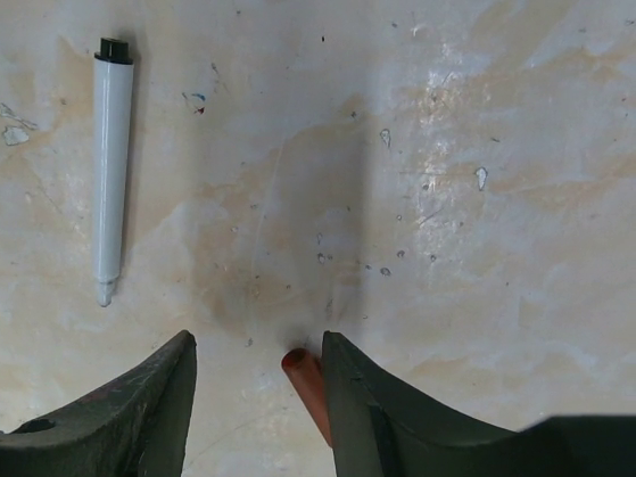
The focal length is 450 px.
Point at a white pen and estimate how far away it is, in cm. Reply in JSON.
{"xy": [114, 63], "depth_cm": 11.4}
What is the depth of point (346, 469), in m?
0.104
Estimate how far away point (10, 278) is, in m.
0.159
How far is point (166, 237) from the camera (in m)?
0.145
